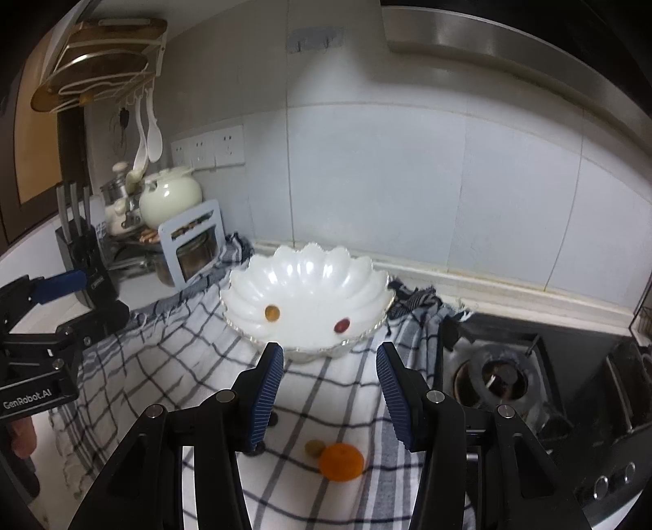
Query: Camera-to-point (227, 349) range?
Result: 0.371 meters
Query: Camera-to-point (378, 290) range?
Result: 0.432 meters
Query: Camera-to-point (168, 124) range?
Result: 0.477 meters
